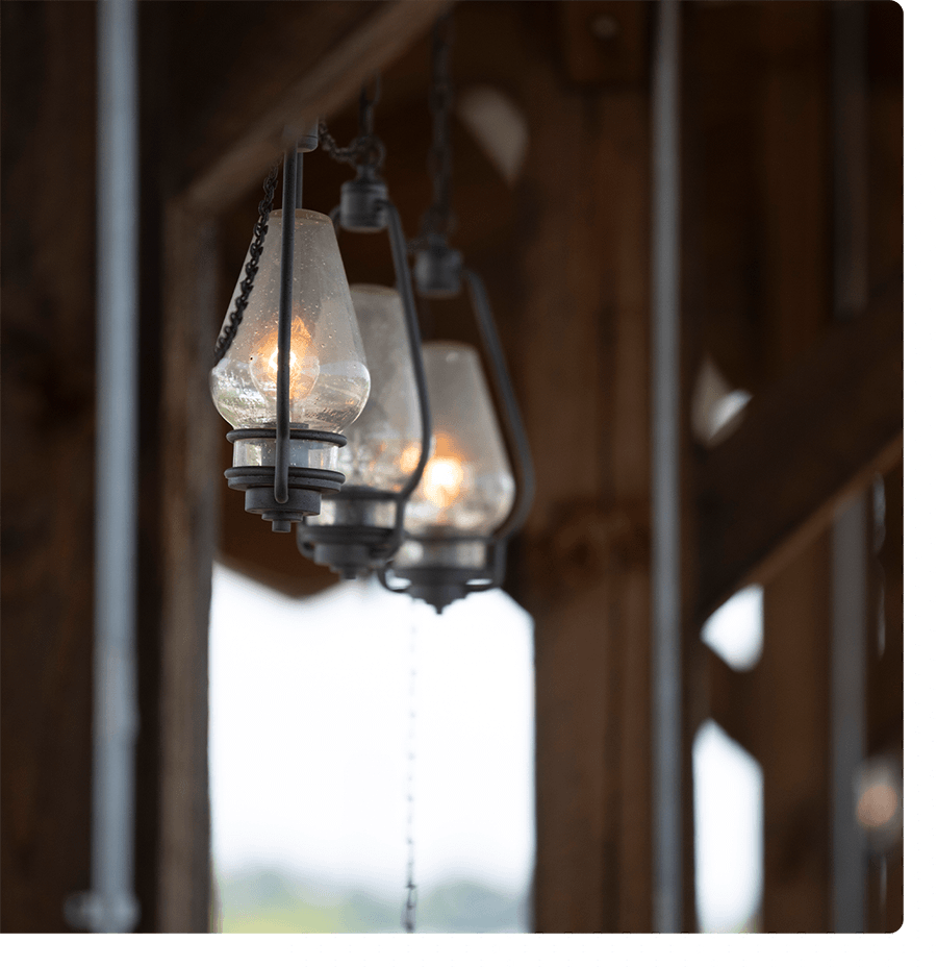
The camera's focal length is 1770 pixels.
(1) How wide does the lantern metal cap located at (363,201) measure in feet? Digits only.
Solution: 0.2
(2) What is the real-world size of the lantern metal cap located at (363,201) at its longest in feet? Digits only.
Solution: 0.3
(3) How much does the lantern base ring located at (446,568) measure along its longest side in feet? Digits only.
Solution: 0.6
